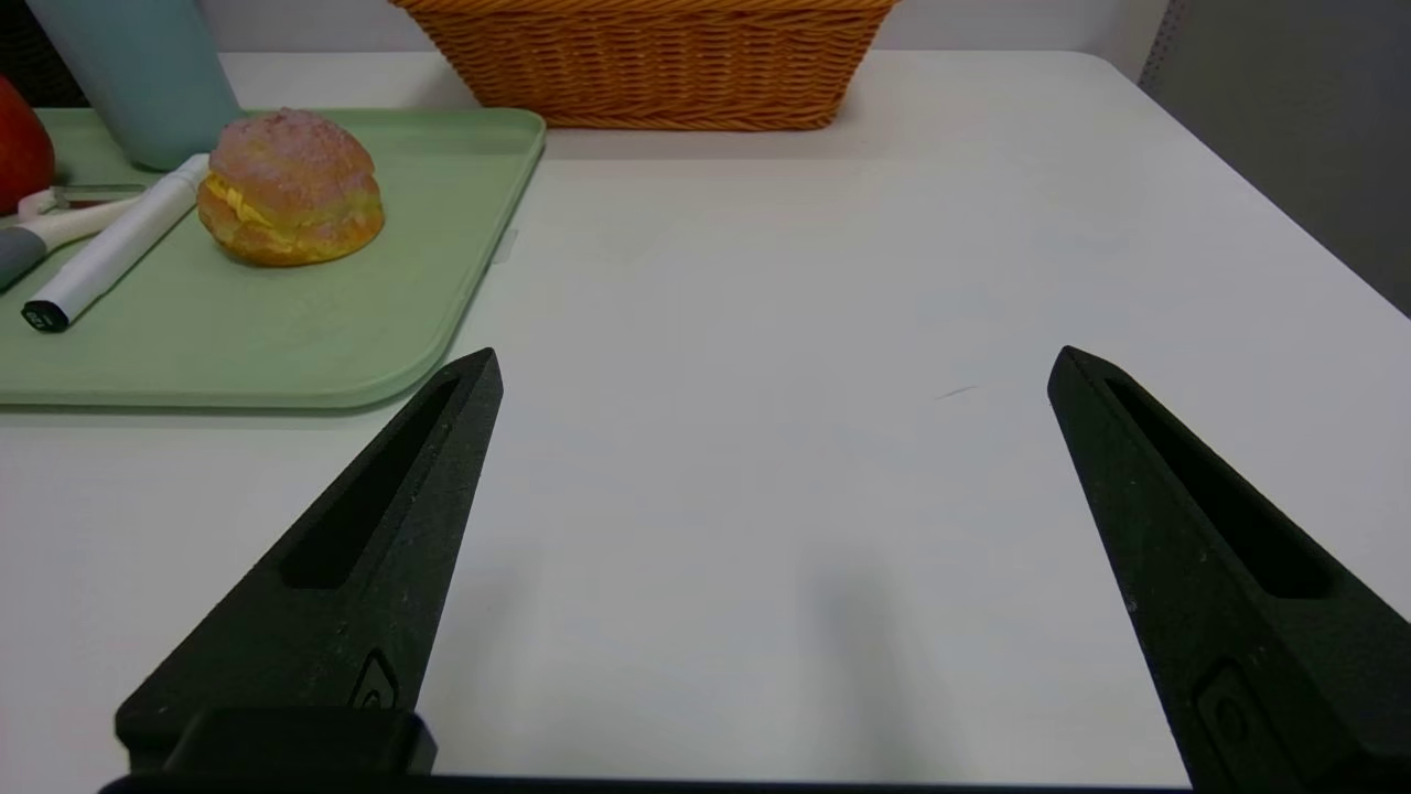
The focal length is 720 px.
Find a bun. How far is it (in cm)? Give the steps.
Pixel: (291, 188)
Endpoints: (277, 110), (297, 265)
Apparent span = √((297 − 277)² + (265 − 110)²) = 156 px
Physical span ≈ 6.7 cm
Depth = focal length × physical span ÷ apparent span = 720 × 6.7 ÷ 156 = 30.9 cm
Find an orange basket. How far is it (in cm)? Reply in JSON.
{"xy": [650, 67], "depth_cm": 41.5}
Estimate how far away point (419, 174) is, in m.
0.40
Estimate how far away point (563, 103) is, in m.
0.44
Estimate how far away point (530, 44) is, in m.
0.40
